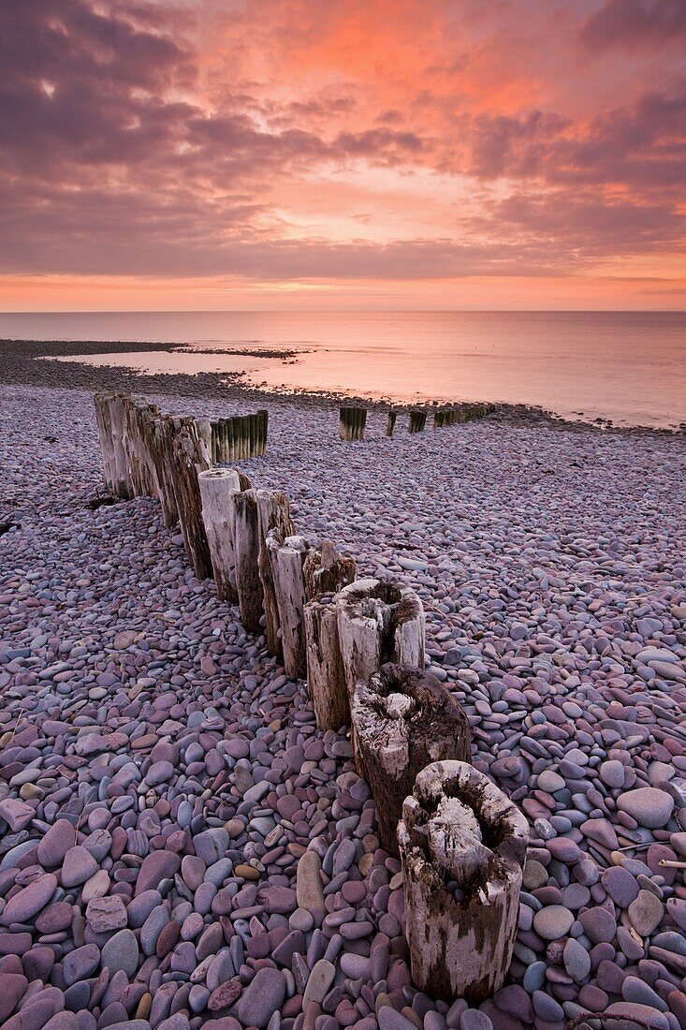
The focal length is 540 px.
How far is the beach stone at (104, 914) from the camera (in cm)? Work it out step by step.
Opposite edges: (85, 915), (127, 914)
Physical size ≈ 16.9 cm
Size in the image = √((127 − 85)² + (915 − 914)²) = 42 px
Distance = focal length × physical size ÷ size in the image = 540 × 16.9 ÷ 42 = 217.3 cm
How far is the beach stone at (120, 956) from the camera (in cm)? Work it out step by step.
Opposite edges: (127, 929), (127, 977)
Physical size ≈ 18.2 cm
Size in the image = 977 − 929 = 48 px
Distance = focal length × physical size ÷ size in the image = 540 × 18.2 ÷ 48 = 204.8 cm
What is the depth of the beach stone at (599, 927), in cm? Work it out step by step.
Opposite edges: (578, 920), (615, 920)
Physical size ≈ 13.3 cm
Size in the image = 615 − 578 = 37 px
Distance = focal length × physical size ÷ size in the image = 540 × 13.3 ÷ 37 = 194.1 cm
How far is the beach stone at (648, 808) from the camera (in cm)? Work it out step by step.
Opposite edges: (617, 806), (674, 806)
Physical size ≈ 25.3 cm
Size in the image = 674 − 617 = 57 px
Distance = focal length × physical size ÷ size in the image = 540 × 25.3 ÷ 57 = 239.7 cm
